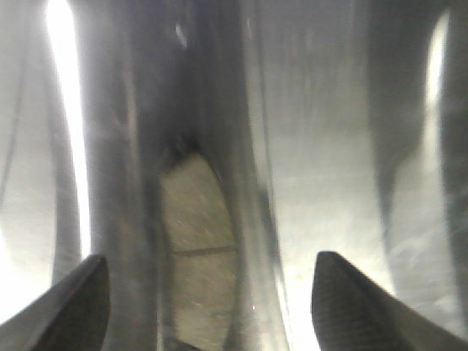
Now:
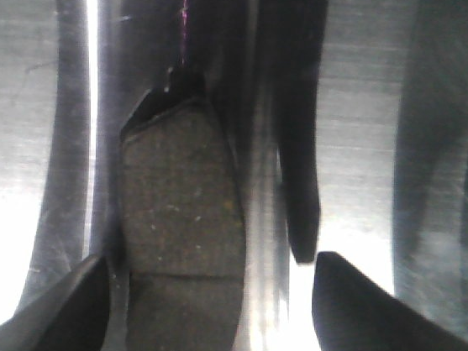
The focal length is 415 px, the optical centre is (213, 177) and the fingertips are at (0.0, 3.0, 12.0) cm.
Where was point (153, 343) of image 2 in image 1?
[186, 300]
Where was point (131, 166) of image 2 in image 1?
[166, 189]
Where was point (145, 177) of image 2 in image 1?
[175, 195]
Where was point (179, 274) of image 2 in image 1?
[197, 249]
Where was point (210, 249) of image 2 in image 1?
[214, 232]
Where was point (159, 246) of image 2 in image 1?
[184, 234]
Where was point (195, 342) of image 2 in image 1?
[212, 295]
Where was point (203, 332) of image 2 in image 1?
[216, 287]
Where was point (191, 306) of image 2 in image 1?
[207, 270]
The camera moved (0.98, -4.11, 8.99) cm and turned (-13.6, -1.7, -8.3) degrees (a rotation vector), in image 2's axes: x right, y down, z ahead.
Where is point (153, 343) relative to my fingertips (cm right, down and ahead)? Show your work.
Match in image 1: (186, 300)
Lens distortion: small
Corrected for the turn = (186, 300) rotated by (13.6, 1.7, 8.3) degrees = (189, 194)
Parallax in y = 194 - 343 = -149 px
Pixels from centre = 194 - 177 = 17 px
Depth = (focal length × move down - pixels from centre × move ahead) / parallax = (415 × (-4.11) - 17 × 8.99) / (-149) = (-1705.65 - 152.83) / (-149) = -1858.48 / (-149) = 12.5 cm
Right of the camera = (x - centre x) × depth / focal length = (153 - 213) × 12.5 / 415 = -1.8 cm
Down from the camera = (y - centre y) × depth / focal length = (343 - 177) × 12.5 / 415 = 5.0 cm
From the fingertips = (right, down, depth) - fingertips = (-1.8, 5.0, 12.5) - (0.0, 3.0, 12.0) = (-1.8, 2.0, 0.5) cm
Is that point where the fingertips would close? no
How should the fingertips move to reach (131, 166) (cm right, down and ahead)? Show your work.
Match in image 1: (166, 189)
Lens distortion: small
Corrected for the turn = (166, 189) rotated by (13.6, 1.7, 8.3) degrees = (183, 83)
Parallax in y = 83 - 166 = -83 px
Pixels from centre = 83 - 177 = -94 px
Depth = (focal length × move down - pixels from centre × move ahead) / parallax = (415 × (-4.11) - (-94) × 8.99) / (-83) = (-1705.65 - (-845.06)) / (-83) = -860.59 / (-83) = 10.4 cm
Right of the camera = (x - centre x) × depth / focal length = (131 - 213) × 10.4 / 415 = -2.1 cm
Down from the camera = (y - centre y) × depth / focal length = (166 - 177) × 10.4 / 415 = -0.3 cm
From the fingertips = (right, down, depth) - fingertips = (-2.1, -0.3, 10.4) - (0.0, 3.0, 12.0) = (-2.1, -3.3, -1.6) cm
Is that point where the fingertips would close? no
